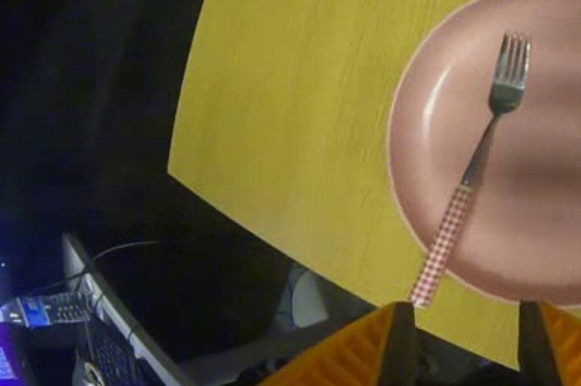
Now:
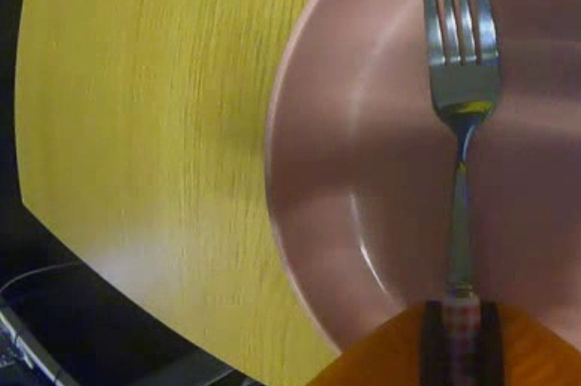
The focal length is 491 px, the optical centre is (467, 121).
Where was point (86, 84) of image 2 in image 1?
[254, 90]
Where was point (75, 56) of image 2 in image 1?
[246, 71]
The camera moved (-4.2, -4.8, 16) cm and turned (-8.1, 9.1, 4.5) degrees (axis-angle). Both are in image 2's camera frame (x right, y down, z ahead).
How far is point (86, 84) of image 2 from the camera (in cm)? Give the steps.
Match in image 1: (254, 90)
Lens distortion: too large to triangulate
Depth ~ 23.3 cm
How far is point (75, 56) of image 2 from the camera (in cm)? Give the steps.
Match in image 1: (246, 71)
Lens distortion: too large to triangulate
Depth ~ 23.6 cm
